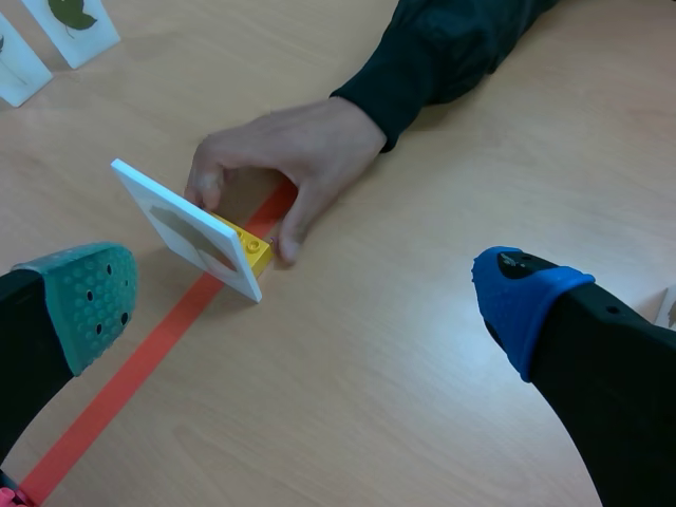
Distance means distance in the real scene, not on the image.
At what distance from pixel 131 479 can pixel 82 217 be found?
8.51 inches

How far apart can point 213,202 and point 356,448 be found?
203 millimetres

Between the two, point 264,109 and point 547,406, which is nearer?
point 547,406

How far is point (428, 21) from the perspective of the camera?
0.32 m

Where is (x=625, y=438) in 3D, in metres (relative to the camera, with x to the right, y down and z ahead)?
(0.046, 0.031, 0.067)

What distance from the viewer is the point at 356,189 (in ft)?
1.18

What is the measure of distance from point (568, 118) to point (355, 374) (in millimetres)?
311

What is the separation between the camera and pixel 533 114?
1.285 feet

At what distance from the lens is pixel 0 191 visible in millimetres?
365

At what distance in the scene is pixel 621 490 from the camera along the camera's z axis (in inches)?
2.69

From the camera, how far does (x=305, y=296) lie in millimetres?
315

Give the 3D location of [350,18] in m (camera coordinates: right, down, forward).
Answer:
(0.006, -0.263, 0.462)

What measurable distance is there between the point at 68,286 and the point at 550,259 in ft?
1.07

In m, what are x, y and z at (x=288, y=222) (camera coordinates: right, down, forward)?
(-0.042, -0.022, 0.317)

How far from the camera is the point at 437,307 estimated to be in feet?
1.01

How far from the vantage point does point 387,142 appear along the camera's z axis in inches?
13.16

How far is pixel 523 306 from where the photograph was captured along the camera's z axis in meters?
0.09

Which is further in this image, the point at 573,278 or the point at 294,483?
the point at 294,483

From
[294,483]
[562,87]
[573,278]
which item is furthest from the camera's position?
[562,87]

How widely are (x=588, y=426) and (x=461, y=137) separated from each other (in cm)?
34.0

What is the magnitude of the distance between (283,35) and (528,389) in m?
0.42

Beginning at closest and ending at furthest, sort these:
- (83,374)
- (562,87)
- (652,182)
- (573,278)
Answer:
(573,278)
(83,374)
(652,182)
(562,87)
